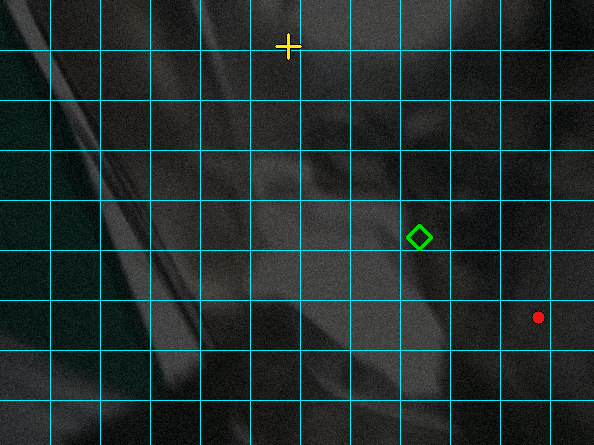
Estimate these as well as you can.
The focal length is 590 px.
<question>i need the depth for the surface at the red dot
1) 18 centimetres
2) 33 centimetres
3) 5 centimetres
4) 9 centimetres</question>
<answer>1</answer>
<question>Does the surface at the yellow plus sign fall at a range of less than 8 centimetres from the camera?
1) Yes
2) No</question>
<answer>2</answer>
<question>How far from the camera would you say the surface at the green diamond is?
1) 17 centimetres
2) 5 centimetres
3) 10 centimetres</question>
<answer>1</answer>
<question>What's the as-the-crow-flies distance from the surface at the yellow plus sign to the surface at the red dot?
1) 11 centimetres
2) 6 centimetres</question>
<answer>1</answer>
